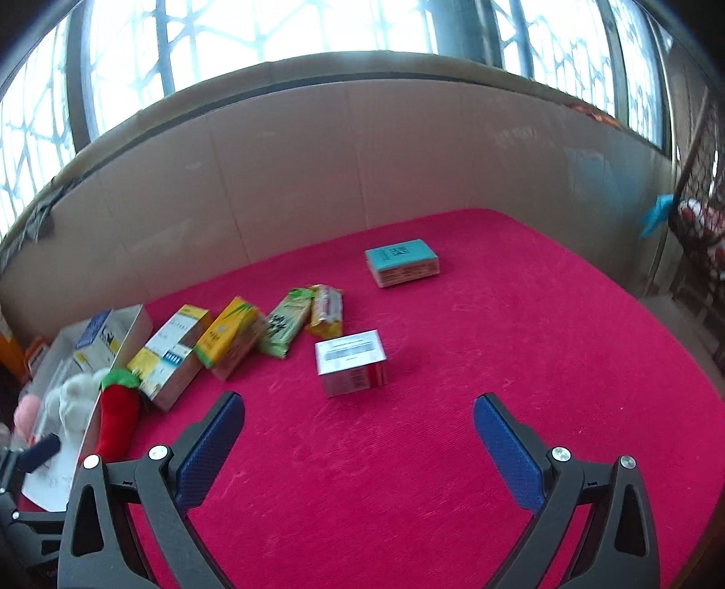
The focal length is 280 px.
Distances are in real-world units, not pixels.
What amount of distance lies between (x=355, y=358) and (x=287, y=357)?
8.5cm

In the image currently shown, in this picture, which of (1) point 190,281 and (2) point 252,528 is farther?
(1) point 190,281

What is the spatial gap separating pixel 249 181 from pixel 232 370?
26.6cm

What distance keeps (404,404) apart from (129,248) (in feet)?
1.493

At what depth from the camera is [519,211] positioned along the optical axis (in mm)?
512

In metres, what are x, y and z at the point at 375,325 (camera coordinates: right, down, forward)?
(0.017, 0.013, 0.273)

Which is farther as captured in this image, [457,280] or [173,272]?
[173,272]

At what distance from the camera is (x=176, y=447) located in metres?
0.066

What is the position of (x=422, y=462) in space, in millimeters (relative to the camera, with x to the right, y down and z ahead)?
(43, 100, 165)

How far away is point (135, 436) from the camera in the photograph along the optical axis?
0.192 m

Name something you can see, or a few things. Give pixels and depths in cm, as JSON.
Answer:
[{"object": "white carton", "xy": [351, 363], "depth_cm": 20.0}, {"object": "red desk", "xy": [521, 363], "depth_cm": 20.8}, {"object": "teal box", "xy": [403, 263], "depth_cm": 30.1}]

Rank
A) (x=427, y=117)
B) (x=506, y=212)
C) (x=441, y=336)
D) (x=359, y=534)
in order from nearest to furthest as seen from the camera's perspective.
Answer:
1. (x=359, y=534)
2. (x=441, y=336)
3. (x=427, y=117)
4. (x=506, y=212)

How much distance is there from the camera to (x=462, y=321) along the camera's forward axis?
0.258 metres

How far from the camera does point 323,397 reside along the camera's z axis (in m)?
0.218

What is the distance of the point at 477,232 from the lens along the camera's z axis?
0.392m

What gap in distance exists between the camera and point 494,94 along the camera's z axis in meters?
0.344

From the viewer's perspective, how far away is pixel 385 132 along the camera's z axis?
0.357m

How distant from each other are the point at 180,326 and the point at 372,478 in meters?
0.266
